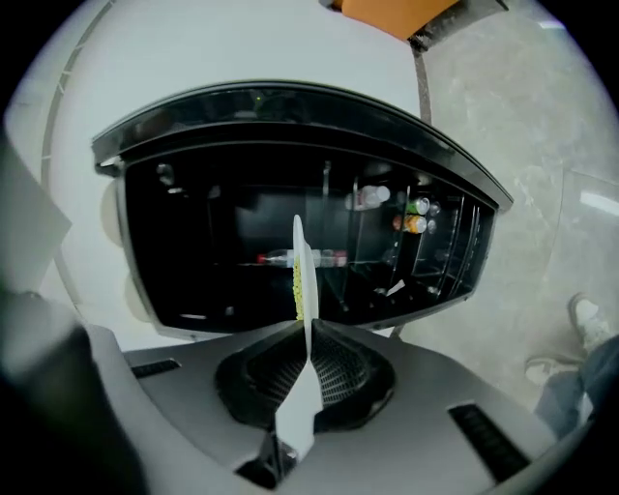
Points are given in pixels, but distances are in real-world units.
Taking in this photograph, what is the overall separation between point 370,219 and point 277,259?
1.214 ft

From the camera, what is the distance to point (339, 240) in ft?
1.74

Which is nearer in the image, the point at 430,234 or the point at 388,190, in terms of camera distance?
the point at 388,190

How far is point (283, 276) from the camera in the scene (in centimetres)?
47.1

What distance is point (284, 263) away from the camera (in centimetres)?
48.7

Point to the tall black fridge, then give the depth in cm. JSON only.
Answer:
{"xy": [221, 221], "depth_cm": 45.5}

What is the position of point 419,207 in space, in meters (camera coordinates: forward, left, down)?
(0.403, -0.354, -0.132)

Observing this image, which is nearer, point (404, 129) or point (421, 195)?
point (404, 129)

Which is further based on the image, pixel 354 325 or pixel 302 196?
pixel 302 196

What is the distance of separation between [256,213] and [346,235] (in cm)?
32.8

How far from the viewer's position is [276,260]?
1.591 feet

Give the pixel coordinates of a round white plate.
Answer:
[301, 252]

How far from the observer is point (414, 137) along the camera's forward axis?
0.14 meters

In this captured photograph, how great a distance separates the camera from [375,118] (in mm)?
130

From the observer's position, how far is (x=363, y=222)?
52.1 centimetres

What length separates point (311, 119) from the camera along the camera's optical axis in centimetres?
12.5

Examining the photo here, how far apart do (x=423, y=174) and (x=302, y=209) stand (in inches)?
14.17

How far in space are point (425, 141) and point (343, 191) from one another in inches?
13.59

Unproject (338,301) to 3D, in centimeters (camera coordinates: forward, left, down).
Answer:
(35.3, -7.2, 13.5)
